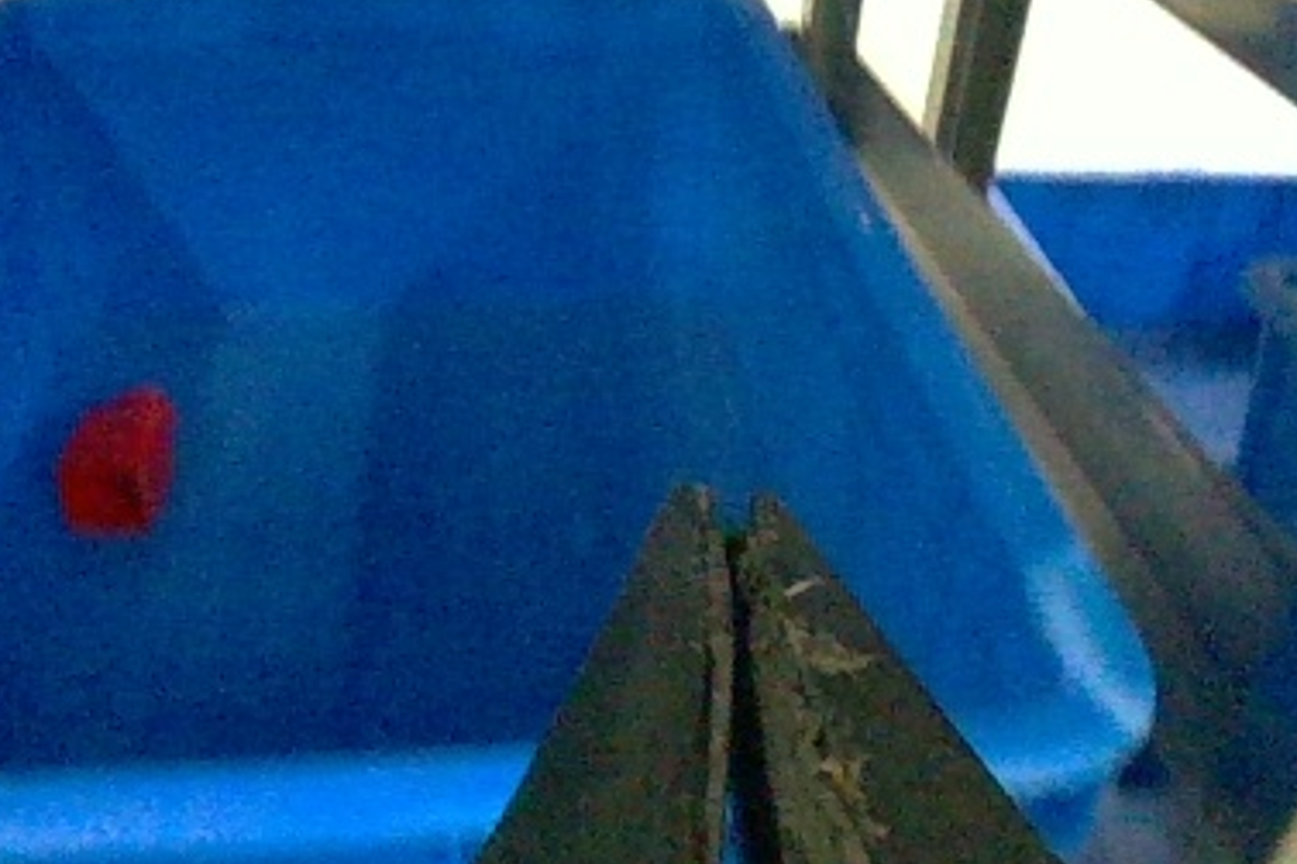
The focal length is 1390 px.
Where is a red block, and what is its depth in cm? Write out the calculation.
Location: (118, 462)
Opposite edges: (111, 536), (121, 399)
Apparent size = sqrt((121 - 111)^2 + (536 - 399)^2) = 137 px
True size ≈ 5.5 cm
Distance from the camera = focal length * true size / apparent size = 1390 * 5.5 / 137 = 55.8 cm
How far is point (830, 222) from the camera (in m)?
0.411
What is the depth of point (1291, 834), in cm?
38.1
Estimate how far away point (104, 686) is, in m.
0.456
